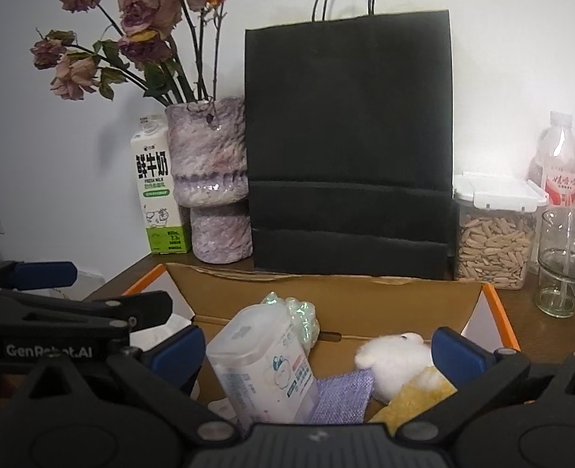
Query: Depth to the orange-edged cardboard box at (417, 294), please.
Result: Depth: 29.0 cm.
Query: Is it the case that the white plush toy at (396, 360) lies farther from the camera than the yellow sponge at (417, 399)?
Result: Yes.
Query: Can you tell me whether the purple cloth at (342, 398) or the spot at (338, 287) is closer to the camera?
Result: Looks like the purple cloth at (342, 398).
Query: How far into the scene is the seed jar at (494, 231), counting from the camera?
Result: The seed jar at (494, 231) sits about 35.0 cm away.
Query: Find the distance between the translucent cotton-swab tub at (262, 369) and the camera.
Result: The translucent cotton-swab tub at (262, 369) sits about 19.6 cm away.
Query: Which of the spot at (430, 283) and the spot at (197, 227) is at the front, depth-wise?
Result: The spot at (430, 283), by the look of it.
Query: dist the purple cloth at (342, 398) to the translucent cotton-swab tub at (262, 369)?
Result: Somewhere around 7.1 cm.
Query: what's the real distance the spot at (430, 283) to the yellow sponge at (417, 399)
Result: Close to 12.5 cm.
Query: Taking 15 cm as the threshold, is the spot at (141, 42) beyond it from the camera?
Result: Yes.
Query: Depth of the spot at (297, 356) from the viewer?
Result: It's about 22.6 cm away.
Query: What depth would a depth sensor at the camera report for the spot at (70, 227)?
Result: I'd estimate 86.6 cm.
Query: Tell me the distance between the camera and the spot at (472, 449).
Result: I'd say 4.4 cm.
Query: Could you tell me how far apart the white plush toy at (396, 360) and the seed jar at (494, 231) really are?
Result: 22.2 cm
